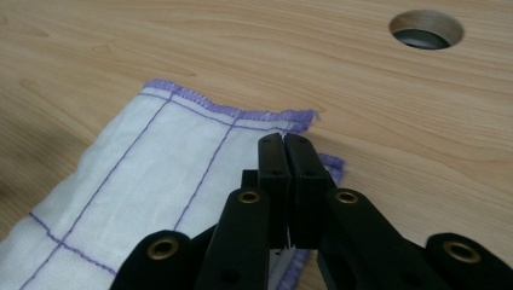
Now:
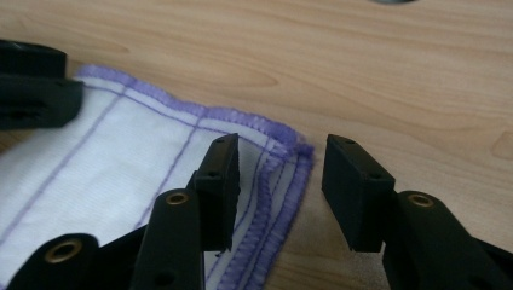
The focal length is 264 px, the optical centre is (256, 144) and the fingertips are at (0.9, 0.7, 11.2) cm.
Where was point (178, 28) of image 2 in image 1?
[238, 59]
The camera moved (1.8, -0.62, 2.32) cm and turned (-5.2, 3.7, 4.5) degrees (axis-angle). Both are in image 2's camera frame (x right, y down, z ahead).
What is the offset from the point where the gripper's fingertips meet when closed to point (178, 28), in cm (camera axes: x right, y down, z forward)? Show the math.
In image 1: (238, 59)
Lens distortion: small
With the camera's turn undone = (238, 59) rotated by (5.2, -3.7, -4.5) degrees = (212, 33)
Shift in x = 212 - 178 = 34 px
Pixels from centre = 212 - 256 = -44 px
Depth = (focal length * move right - pixels from centre * move ahead) / shift = (264 * 1.8 - (-44) * 2.32) / 34 = (475.2 - (-102.08)) / 34 = 577.28 / 34 = 17.0 cm
Right of the camera = (x - centre x) * depth / focal length = (178 - 256) * 17.0 / 264 = -5.0 cm
Down from the camera = (y - centre y) * depth / focal length = (28 - 144) * 17.0 / 264 = -7.5 cm
Offset = (right, down, depth) - fingertips = (-5.0, -7.5, 17.0) - (0.9, 0.7, 11.2) = (-5.9, -8.2, 5.8) cm
Between the fingers? no
